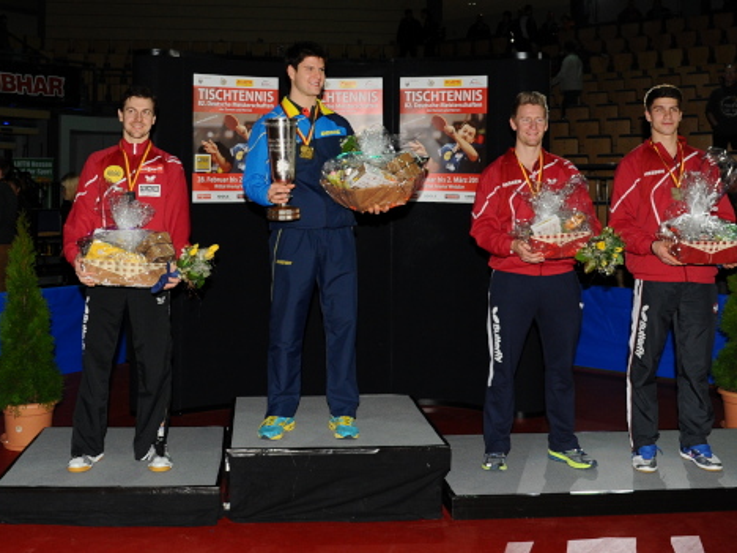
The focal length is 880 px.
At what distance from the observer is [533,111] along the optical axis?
413 centimetres

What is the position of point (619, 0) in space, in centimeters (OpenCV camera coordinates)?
(505, -554, 1780)

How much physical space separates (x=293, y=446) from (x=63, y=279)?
7780 millimetres

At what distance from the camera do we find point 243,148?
557cm

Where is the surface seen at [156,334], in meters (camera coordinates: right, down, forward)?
(-0.96, 0.26, 3.98)

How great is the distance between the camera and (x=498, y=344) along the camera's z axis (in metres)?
4.14

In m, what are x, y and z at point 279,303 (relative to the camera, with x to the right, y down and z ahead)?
(-0.41, 0.12, 4.02)

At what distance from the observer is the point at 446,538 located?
371 cm

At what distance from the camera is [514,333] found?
411 cm

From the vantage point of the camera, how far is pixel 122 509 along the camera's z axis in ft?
12.4

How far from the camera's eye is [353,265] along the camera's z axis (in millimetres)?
4078

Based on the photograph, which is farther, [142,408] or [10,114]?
[10,114]

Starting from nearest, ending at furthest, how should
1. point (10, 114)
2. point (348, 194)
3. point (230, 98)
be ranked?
point (348, 194) → point (230, 98) → point (10, 114)

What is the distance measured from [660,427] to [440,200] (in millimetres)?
2000

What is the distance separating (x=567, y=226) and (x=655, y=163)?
62cm

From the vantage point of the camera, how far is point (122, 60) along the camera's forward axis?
17745mm

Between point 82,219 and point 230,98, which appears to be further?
point 230,98

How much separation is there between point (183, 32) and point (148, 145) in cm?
1620

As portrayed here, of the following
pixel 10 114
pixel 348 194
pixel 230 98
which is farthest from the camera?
pixel 10 114

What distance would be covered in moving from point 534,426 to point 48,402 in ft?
9.77

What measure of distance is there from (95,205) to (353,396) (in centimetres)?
146

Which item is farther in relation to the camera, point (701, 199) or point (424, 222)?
point (424, 222)

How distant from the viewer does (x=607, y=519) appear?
3.91 m
